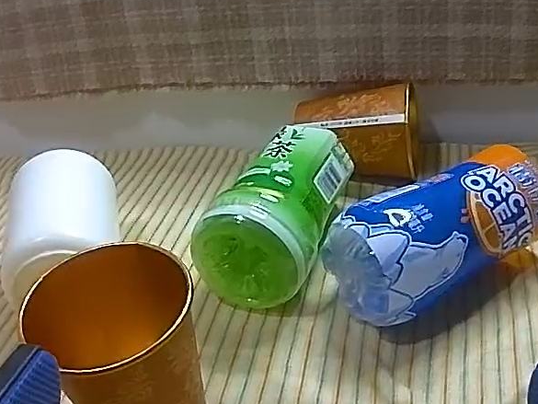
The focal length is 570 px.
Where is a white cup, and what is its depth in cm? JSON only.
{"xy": [62, 195], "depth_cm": 30.9}
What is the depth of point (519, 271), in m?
0.32
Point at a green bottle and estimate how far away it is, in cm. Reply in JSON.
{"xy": [257, 241], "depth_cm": 29.1}
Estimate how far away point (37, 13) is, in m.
0.42
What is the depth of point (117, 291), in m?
0.25
